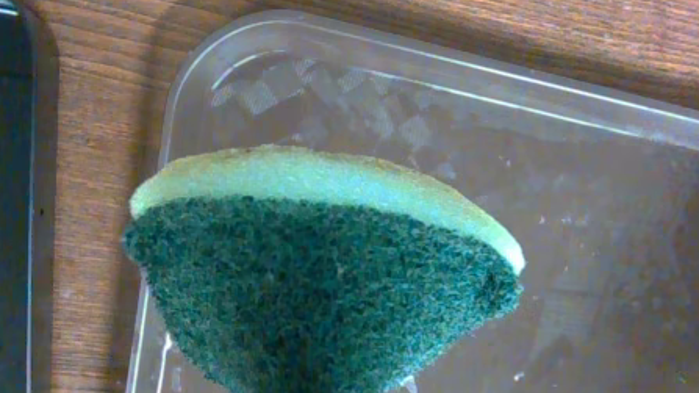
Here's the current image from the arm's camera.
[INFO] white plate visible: no
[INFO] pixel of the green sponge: (321, 290)
